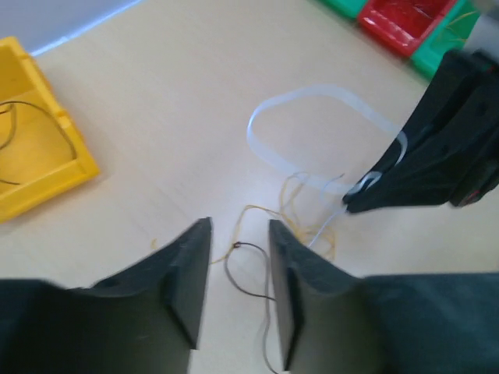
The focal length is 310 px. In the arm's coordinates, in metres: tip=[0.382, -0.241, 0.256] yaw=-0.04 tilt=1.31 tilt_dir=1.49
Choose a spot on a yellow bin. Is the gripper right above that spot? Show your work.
Yellow bin: pixel (45, 159)
Going straight down, the gripper lands at: (215, 285)
Gap right in the image ≈ -0.220 m
Gap up in the image ≈ 0.147 m
Image right, in the arm's axes = (cos(yaw), sin(yaw)) = (cos(-0.04), sin(-0.04)) = (0.999, -0.040)
Image up, in the arm's axes = (-sin(yaw), cos(yaw)) = (0.040, 0.999)
Move = gap right × image right + gap up × image up = -0.220 × (0.999, -0.040) + 0.147 × (0.040, 0.999) = (-0.214, 0.156) m
Target = tip + move = (0.382, -0.241) + (-0.214, 0.156) = (0.168, -0.085) m
Length of the move = √((-0.214)² + 0.156²) = 0.265 m
Lined up (within 0.02 m)? 0.265 ≥ 0.02, so no
